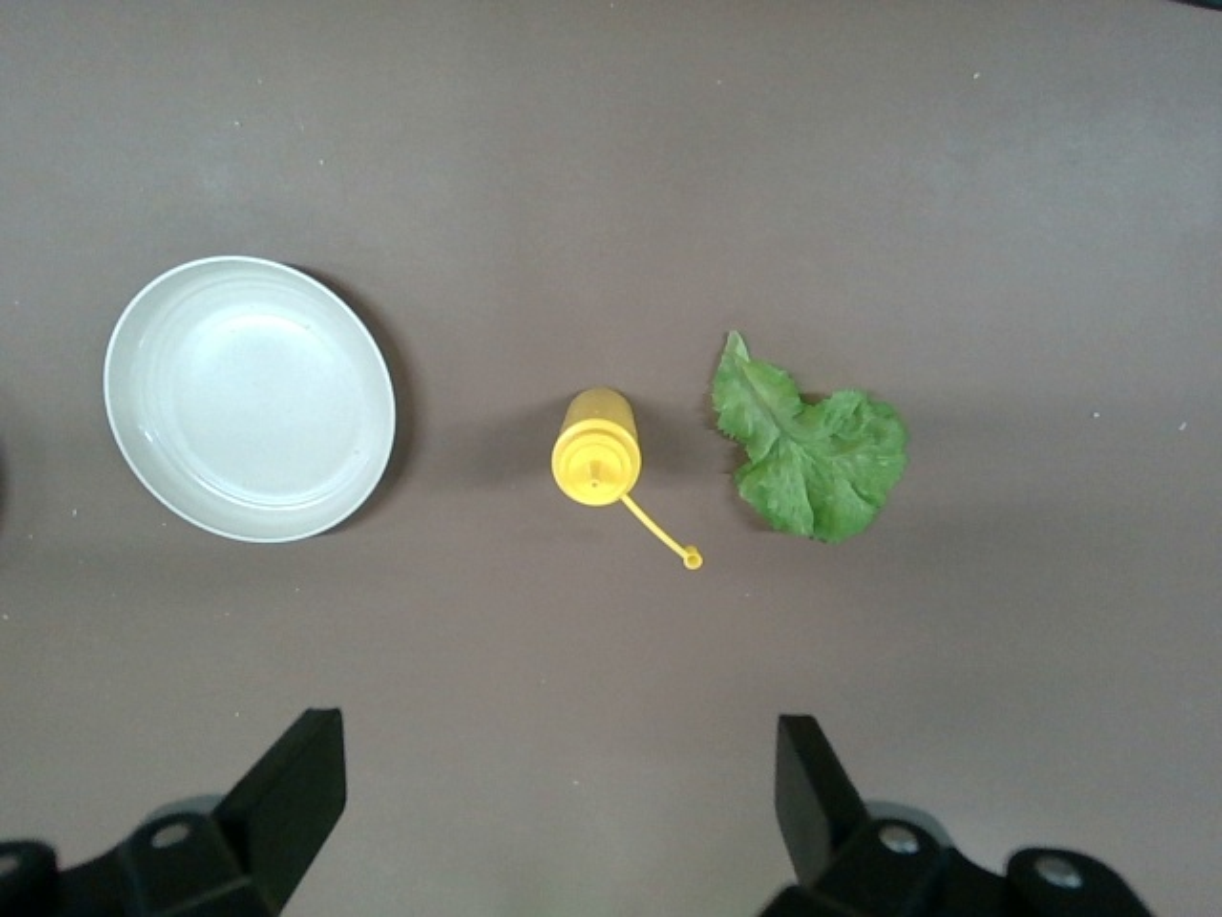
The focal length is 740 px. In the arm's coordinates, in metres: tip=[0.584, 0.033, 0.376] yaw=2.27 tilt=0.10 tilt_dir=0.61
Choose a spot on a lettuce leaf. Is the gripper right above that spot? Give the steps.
Lettuce leaf: at (812, 449)
Going straight down, the gripper lands at: (593, 484)
Offset right in the image ≈ 0.152 m
Offset up in the image ≈ -0.012 m (measured in the arm's xy plane; from this camera angle, the point appears above the landing spot)
Image right, in the arm's axes = (cos(yaw), sin(yaw)) = (cos(2.27), sin(2.27)) = (-0.644, 0.765)
Image up, in the arm's axes = (-sin(yaw), cos(yaw)) = (-0.765, -0.644)
Move = offset right * image right + offset up * image up = 0.152 * (-0.644, 0.765) + (-0.012) * (-0.765, -0.644) = (-0.089, 0.124) m
New position = tip + move = (0.584, 0.033) + (-0.089, 0.124) = (0.495, 0.157) m
Length of the move = sqrt((-0.089)^2 + 0.124^2) = 0.153 m
Lined up (within 0.02 m)? 0.153 >= 0.02, so no
